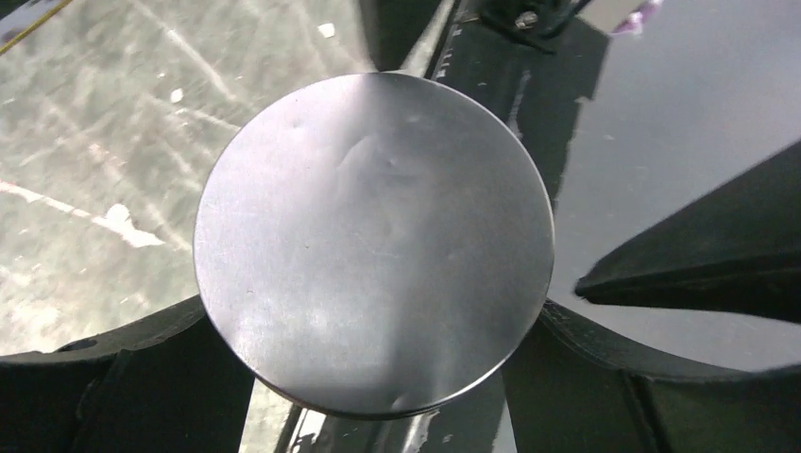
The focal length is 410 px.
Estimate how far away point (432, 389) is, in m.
0.079
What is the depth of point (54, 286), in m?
0.210
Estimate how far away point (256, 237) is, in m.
0.089
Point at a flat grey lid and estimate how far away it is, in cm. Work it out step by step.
Pixel: (373, 242)
Edge pixels: (194, 243), (553, 243)
Apparent size = 553 − 194 = 359 px
True size ≈ 7.9 cm
Distance = focal length × true size ÷ apparent size = 410 × 7.9 ÷ 359 = 9.0 cm
